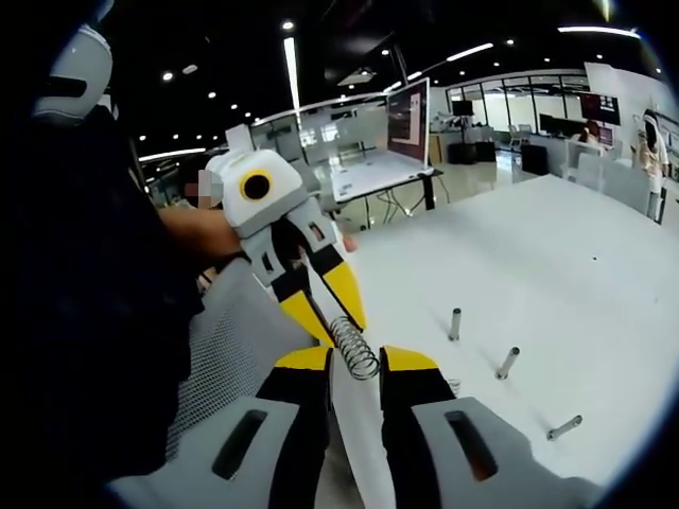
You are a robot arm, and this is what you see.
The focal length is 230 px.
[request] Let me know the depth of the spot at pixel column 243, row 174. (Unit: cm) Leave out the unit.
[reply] 16.5
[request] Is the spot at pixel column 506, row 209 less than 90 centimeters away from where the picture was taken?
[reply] Yes.
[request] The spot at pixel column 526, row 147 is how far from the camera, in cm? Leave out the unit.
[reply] 314.9
